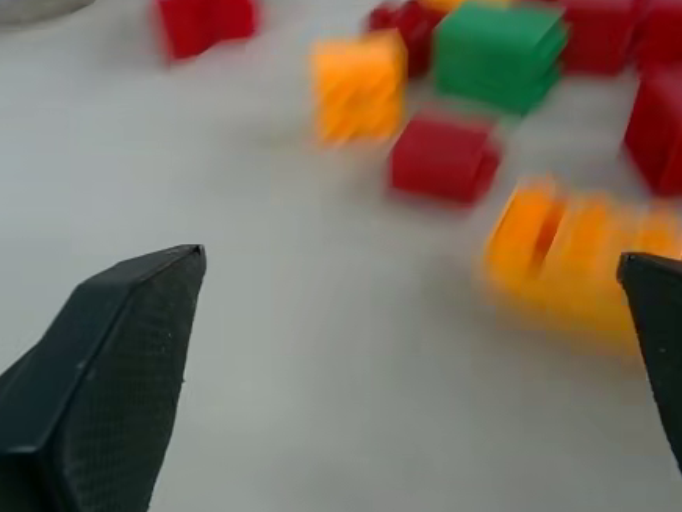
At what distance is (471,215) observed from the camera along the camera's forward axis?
190 millimetres

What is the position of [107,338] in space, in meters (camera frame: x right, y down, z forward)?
(-0.025, 0.009, 0.068)

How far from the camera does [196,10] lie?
279 mm

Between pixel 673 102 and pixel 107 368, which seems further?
pixel 673 102

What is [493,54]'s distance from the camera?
22.7 centimetres

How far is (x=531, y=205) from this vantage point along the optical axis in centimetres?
16.9

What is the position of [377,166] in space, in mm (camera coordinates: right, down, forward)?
(13, -31, 213)

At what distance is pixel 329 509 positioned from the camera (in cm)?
12.8

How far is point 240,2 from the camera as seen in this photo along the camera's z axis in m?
0.283

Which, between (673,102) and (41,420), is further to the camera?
(673,102)

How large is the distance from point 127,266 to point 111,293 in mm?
12

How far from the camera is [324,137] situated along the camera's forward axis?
228 mm

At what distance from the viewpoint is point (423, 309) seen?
162 millimetres

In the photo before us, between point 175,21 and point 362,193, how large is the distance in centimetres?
13.8

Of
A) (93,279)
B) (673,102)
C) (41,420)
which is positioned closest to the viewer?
(41,420)

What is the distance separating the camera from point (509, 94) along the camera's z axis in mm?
232

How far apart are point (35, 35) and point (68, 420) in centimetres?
31.9

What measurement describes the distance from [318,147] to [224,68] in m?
0.081

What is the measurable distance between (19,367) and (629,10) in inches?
10.00

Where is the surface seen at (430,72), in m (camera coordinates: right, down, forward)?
(0.038, -0.078, 0.257)

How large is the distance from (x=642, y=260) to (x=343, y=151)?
14.0 cm

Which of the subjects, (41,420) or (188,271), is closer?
(41,420)

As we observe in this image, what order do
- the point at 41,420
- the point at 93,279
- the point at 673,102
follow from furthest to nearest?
the point at 673,102 > the point at 93,279 > the point at 41,420
